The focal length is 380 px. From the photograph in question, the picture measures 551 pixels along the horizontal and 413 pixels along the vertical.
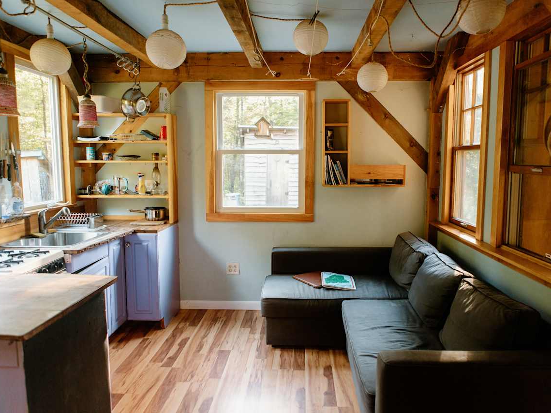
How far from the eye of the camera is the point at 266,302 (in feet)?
9.80

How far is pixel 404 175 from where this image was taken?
3515mm

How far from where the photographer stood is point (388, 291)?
301 centimetres

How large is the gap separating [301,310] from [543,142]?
6.40ft

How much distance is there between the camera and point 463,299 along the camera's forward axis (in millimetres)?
2090

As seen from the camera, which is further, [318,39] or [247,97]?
[247,97]

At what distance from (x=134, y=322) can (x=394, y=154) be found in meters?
2.91

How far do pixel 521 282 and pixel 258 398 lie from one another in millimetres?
1718

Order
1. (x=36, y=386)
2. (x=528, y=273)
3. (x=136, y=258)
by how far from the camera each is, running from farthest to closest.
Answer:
(x=136, y=258)
(x=528, y=273)
(x=36, y=386)

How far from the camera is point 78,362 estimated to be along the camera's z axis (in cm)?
168

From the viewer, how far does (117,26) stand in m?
2.68

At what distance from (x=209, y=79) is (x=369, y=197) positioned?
191cm

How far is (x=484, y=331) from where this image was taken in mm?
1804

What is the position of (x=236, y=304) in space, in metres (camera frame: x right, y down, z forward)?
(-0.40, 1.00, 3.89)

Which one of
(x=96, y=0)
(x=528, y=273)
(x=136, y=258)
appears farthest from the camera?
(x=136, y=258)

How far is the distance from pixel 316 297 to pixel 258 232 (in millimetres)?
1066

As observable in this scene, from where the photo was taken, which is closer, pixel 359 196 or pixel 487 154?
pixel 487 154

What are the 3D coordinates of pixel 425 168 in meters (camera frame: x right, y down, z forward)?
(1.45, -0.37, 3.63)

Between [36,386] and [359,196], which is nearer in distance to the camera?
[36,386]

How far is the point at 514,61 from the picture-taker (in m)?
2.33

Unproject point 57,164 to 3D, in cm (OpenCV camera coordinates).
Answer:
(-196, -38, 348)

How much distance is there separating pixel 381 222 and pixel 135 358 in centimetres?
246

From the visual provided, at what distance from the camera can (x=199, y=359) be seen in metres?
2.89
